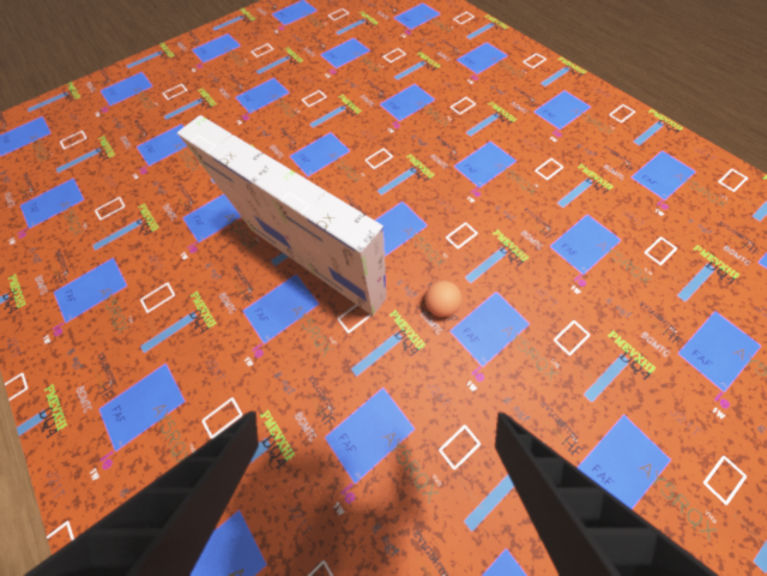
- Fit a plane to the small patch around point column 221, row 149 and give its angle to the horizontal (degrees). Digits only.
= 0
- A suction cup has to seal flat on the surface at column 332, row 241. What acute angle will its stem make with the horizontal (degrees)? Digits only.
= 1
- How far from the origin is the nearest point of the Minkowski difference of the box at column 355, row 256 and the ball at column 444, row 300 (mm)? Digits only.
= 39
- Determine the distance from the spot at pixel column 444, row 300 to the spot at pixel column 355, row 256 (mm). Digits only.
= 114
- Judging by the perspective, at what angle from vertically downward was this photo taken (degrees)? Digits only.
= 23
